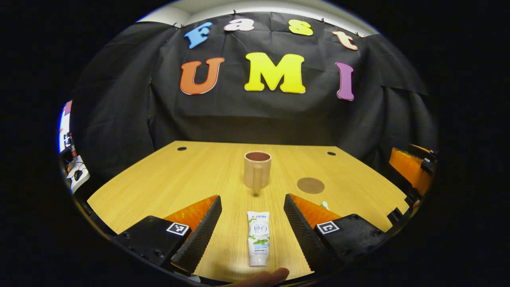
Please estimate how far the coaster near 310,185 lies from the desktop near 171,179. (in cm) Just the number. 44
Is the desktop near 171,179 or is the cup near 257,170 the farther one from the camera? desktop
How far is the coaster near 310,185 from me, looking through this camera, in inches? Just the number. 14
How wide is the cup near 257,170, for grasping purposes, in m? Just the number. 0.07
